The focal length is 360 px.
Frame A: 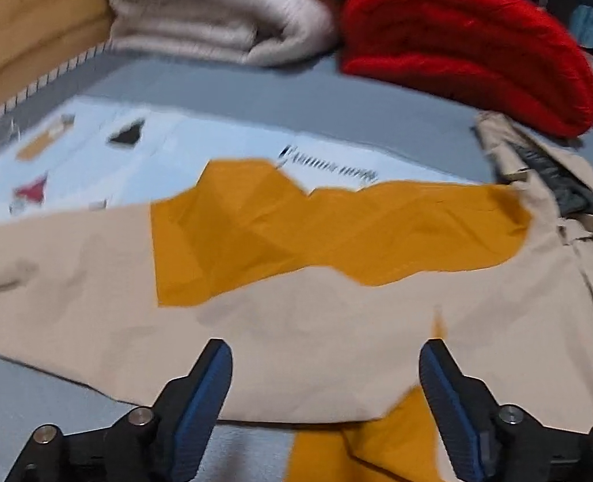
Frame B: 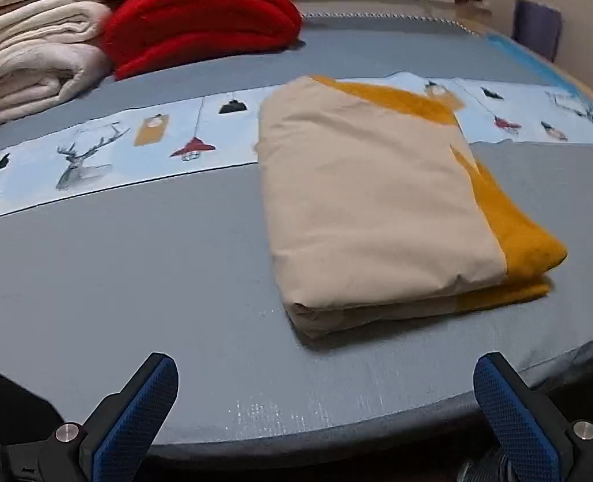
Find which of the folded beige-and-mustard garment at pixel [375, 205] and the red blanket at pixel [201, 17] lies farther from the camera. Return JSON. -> {"answer": "red blanket"}
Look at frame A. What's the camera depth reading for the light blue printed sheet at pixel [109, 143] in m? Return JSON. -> {"answer_m": 0.438}
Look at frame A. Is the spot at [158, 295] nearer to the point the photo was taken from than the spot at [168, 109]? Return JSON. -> {"answer": true}
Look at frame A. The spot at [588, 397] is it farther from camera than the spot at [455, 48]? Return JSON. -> {"answer": false}
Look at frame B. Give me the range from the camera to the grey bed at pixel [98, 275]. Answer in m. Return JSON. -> {"answer_m": 0.383}
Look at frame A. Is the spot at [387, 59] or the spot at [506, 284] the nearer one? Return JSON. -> {"answer": "spot at [506, 284]"}
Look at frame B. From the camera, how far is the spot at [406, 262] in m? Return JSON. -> {"answer_m": 0.285}
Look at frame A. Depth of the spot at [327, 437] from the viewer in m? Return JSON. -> {"answer_m": 0.206}
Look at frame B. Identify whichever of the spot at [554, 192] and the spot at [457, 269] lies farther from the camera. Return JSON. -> {"answer": "spot at [554, 192]"}
